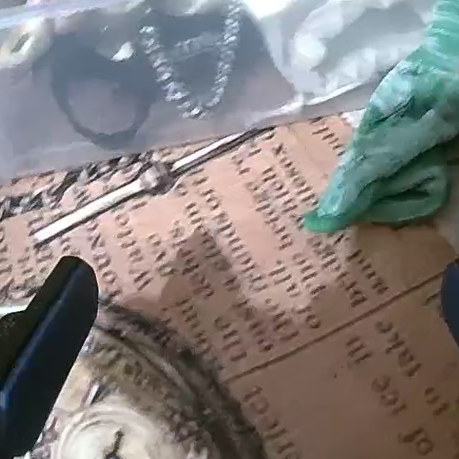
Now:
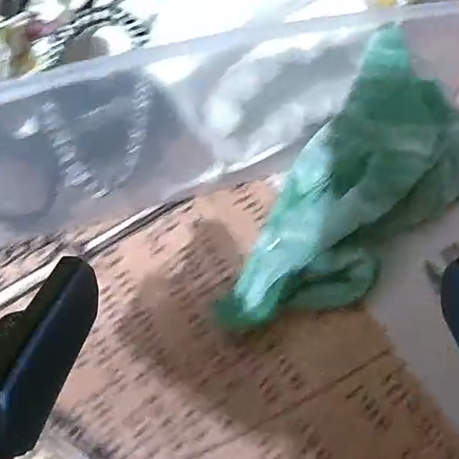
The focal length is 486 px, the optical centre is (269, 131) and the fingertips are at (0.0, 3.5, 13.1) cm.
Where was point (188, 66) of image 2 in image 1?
out of view
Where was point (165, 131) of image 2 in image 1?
[247, 69]
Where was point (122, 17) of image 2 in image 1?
out of view
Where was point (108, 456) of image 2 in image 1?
[195, 358]
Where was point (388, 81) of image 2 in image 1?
[458, 23]
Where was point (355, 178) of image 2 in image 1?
[431, 102]
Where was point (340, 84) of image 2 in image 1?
[408, 35]
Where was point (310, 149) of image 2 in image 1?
[390, 79]
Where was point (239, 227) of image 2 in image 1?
[319, 154]
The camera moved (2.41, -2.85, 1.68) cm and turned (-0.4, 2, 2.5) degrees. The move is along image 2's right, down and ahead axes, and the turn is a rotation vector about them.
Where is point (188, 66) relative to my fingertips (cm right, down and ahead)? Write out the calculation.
Same point in image 1: out of view, so can't triangulate
Depth by eye ≈ 13.3 cm
Right of the camera = (x - centre x) × depth / focal length = (188 - 269) × 13.3 / 486 = -2.2 cm
Down from the camera = (y - centre y) × depth / focal length = (66 - 131) × 13.3 / 486 = -1.8 cm
Offset = (right, down, depth) - fingertips = (-2.2, -1.8, 13.3) - (0.0, 3.5, 13.1) = (-2.2, -5.3, 0.2) cm
Between the fingers? no
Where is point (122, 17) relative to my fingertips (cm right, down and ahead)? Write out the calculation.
Same point in image 1: out of view, so can't triangulate
Depth by eye ≈ 17.2 cm
Right of the camera ≈ -5.5 cm
Down from the camera ≈ -4.2 cm
Offset = (right, down, depth) - fingertips = (-5.5, -4.2, 17.2) - (0.0, 3.5, 13.1) = (-5.5, -7.7, 4.1) cm
Between the fingers? no
